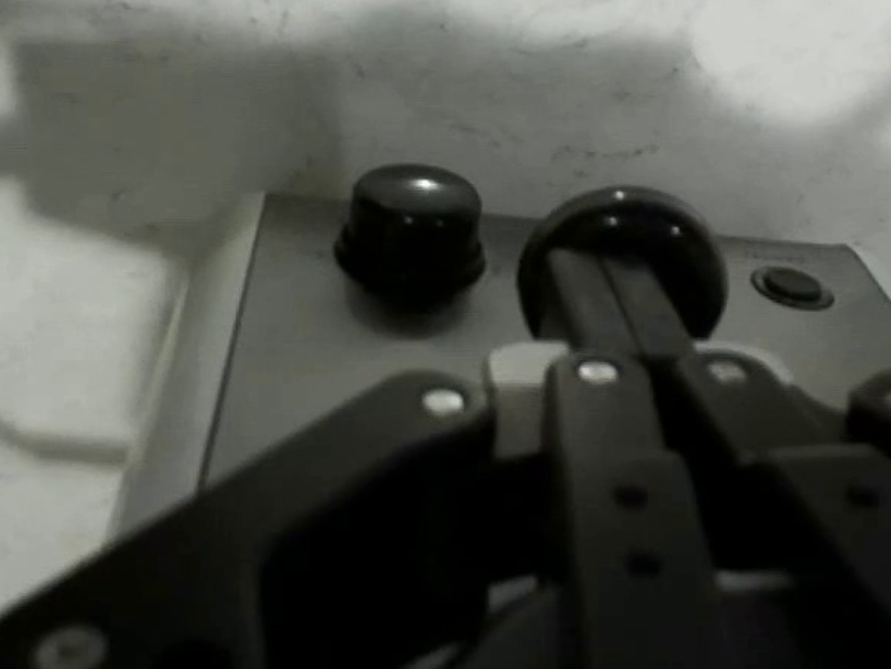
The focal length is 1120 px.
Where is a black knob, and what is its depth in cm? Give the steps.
Pixel: (408, 239)
Edges: (345, 214), (484, 257)
Apparent size = sqrt((484 - 345)**2 + (257 - 214)**2) = 145 px
Real size ~ 2.8 cm
Distance from the camera = focal length * real size / apparent size = 1120 * 2.8 / 145 = 21.6 cm
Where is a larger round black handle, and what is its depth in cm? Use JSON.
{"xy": [633, 215], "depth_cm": 17.0}
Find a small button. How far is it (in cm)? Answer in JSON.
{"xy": [789, 288], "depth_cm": 22.3}
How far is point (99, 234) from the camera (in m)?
0.27
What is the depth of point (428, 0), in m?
0.25
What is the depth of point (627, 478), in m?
0.10
